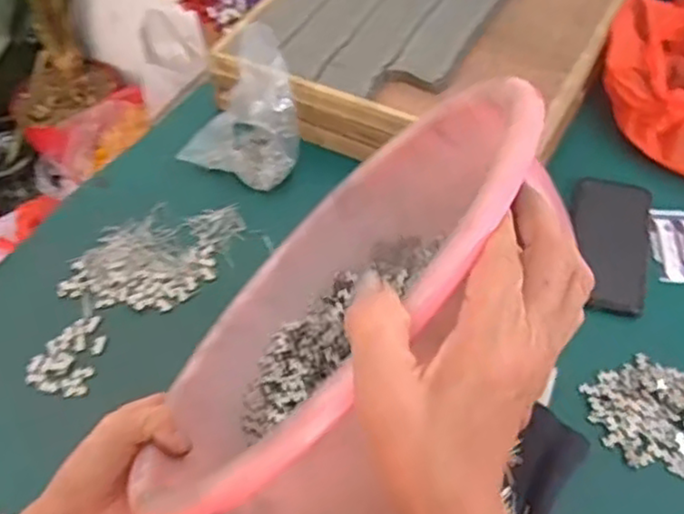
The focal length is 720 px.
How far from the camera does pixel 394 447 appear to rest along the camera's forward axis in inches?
10.94

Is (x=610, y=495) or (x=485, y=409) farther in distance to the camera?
(x=610, y=495)

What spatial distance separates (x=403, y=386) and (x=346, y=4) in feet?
2.35

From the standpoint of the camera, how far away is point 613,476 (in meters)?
0.60

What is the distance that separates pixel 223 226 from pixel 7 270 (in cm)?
22.2

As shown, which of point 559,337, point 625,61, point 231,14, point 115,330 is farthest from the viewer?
point 231,14

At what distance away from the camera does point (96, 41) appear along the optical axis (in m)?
1.69

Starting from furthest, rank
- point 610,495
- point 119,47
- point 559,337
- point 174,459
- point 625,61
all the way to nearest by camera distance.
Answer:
point 119,47 > point 625,61 > point 610,495 > point 174,459 > point 559,337

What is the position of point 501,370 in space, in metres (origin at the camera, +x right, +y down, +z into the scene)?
(0.061, 0.043, 0.276)

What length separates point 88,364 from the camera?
686mm

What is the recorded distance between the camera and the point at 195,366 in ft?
1.87

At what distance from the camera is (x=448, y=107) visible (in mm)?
529

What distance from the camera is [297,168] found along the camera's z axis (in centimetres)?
82.6

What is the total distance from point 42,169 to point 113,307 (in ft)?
3.01

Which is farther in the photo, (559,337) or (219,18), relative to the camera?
(219,18)

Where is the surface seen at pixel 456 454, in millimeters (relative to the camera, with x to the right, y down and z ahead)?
(44, 76, 278)

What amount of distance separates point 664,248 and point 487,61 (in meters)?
0.29

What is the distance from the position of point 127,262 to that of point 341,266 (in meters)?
0.27

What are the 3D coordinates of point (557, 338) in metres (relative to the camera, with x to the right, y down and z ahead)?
(0.091, 0.034, 0.303)

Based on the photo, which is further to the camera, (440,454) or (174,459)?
(174,459)

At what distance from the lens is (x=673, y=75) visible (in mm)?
853

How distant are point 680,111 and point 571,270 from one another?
1.869 feet

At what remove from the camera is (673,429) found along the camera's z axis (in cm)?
61.4
